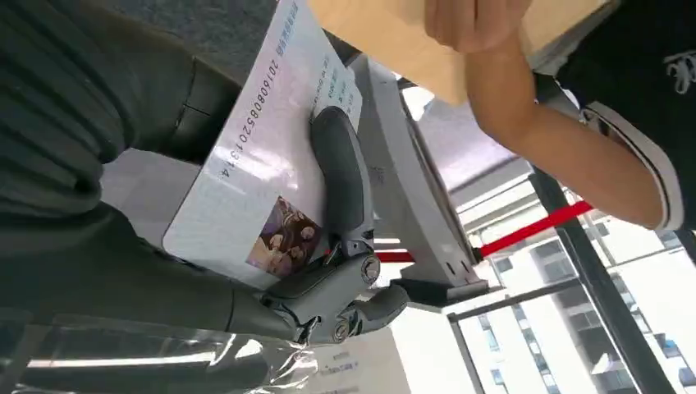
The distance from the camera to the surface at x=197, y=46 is 126 cm.
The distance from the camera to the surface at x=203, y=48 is 128 cm.
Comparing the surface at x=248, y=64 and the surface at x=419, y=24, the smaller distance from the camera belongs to the surface at x=419, y=24.
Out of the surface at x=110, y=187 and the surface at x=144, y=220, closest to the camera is the surface at x=110, y=187.
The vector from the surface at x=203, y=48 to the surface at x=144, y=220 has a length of 163 cm.
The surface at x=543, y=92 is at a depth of 83 cm.
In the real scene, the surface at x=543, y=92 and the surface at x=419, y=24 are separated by 56 cm, point to point.
